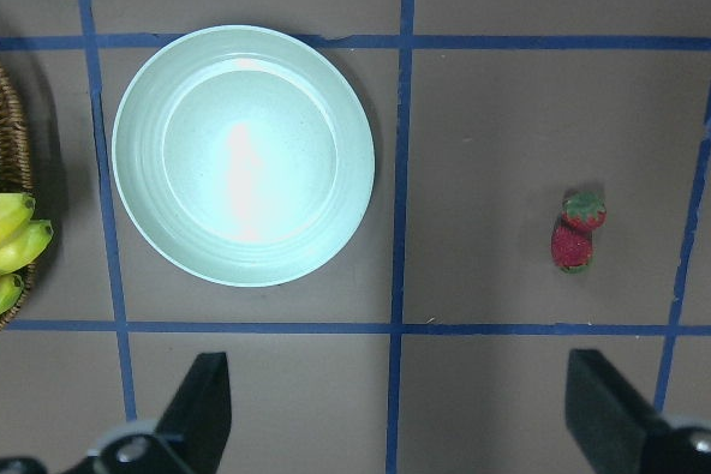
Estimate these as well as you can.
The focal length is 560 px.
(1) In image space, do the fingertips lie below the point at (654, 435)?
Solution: No.
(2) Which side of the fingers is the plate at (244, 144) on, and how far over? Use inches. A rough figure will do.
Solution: That's 4 in left.
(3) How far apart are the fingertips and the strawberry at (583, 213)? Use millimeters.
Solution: Looks like 322 mm.
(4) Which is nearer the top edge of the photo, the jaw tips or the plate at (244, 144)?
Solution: The plate at (244, 144) is nearer the top of the photo than the jaw tips.
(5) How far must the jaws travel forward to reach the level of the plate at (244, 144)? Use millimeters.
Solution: Estimated 292 mm.
